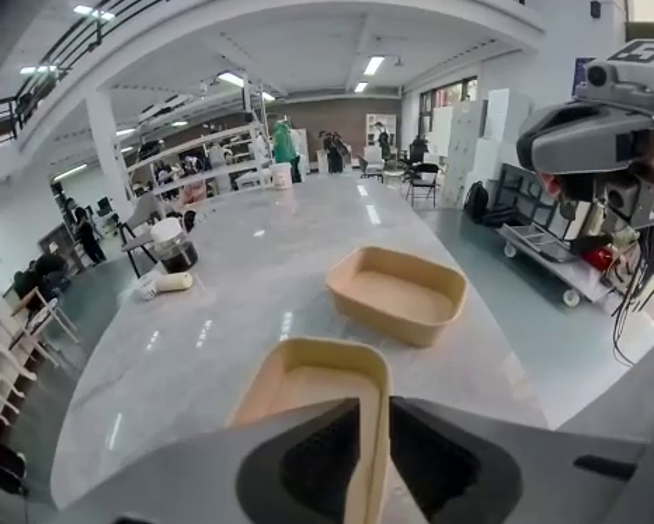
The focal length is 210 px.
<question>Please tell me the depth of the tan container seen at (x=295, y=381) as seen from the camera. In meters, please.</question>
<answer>0.191 m</answer>
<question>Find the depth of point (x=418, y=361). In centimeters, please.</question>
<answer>18.8 cm</answer>
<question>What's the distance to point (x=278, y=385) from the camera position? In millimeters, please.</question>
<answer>186 mm</answer>
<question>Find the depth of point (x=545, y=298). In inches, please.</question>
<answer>40.5 in</answer>
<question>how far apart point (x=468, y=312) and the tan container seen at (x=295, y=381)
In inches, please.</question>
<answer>9.0 in</answer>
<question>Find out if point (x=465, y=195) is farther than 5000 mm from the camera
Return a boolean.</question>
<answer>False</answer>
